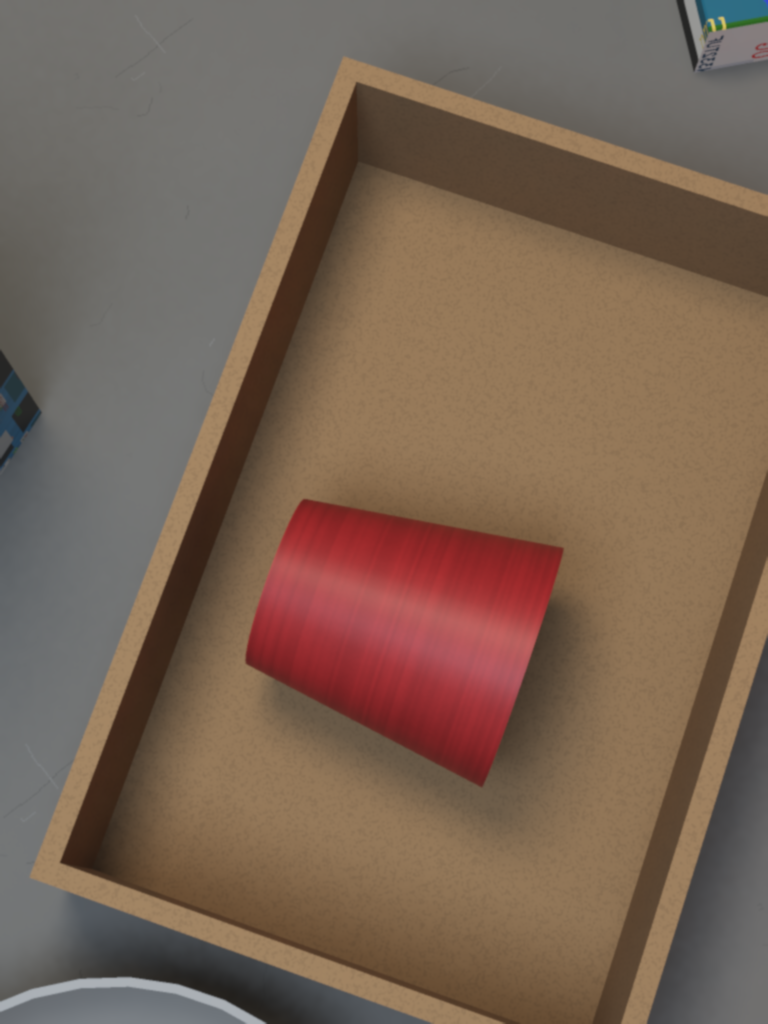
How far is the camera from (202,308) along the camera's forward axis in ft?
2.395

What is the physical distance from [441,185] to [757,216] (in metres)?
0.131

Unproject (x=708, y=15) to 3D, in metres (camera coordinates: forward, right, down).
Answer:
(0.717, 0.122, -0.186)

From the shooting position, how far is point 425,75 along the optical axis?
75.0 cm

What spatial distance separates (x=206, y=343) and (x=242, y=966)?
23.1 cm

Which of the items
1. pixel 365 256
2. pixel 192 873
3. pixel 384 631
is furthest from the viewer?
pixel 365 256

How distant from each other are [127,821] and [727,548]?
0.791ft

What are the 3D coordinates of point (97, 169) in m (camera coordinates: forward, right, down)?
(0.742, -0.111, -0.133)

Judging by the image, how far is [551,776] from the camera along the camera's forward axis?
2.265ft

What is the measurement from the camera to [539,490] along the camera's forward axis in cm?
71.3

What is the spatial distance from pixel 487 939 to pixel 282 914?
2.89 inches

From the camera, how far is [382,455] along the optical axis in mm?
715

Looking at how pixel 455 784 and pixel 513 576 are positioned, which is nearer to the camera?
pixel 513 576

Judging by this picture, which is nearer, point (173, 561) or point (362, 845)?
point (173, 561)

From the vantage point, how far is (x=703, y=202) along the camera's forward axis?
0.666 m

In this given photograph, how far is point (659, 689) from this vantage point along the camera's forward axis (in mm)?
697

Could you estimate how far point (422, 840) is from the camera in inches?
26.99
